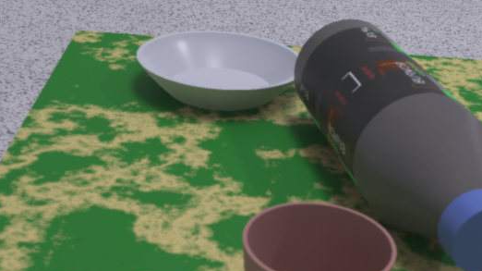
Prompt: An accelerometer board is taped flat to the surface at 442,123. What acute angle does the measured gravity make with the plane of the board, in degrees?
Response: ~63°.

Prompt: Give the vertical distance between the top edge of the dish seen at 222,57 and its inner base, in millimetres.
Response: ~18 millimeters.

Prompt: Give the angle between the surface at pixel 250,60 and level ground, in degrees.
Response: ~46°.

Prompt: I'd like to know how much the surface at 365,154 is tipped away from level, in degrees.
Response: ~78°.

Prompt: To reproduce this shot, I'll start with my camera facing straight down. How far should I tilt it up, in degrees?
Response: ~65°.

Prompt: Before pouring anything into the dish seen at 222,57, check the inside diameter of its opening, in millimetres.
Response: ~96 millimeters.

